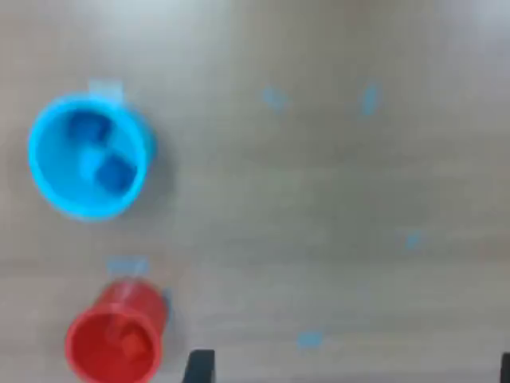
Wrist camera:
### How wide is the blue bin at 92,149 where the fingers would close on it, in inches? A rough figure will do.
I'd say 4 in.

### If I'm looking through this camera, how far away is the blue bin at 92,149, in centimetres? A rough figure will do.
Looks like 49 cm.

